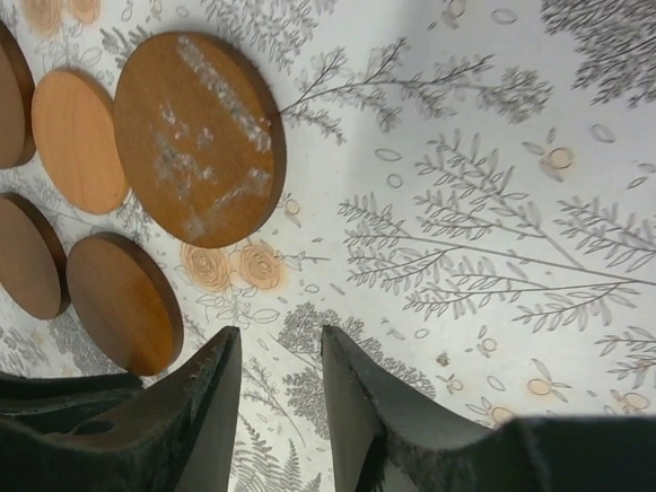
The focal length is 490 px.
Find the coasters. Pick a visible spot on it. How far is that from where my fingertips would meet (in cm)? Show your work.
Where the fingertips would meet: pixel (280, 336), depth ≈ 14.9 cm
Coasters: pixel (199, 138), depth ≈ 24.3 cm
Forward = object depth − fingertip depth = 24.3 − 14.9 = 9.4 cm
Right of the fingertips ≈ -4.1 cm
Down from the fingertips ≈ -8.7 cm
Distance = √(forward² + right² + down²) = √(9.4² + (-4.1)² + (-8.7)²) = 13.4 cm
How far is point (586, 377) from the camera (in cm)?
19.5
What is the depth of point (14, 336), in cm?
49.4
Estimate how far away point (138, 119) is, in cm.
26.2
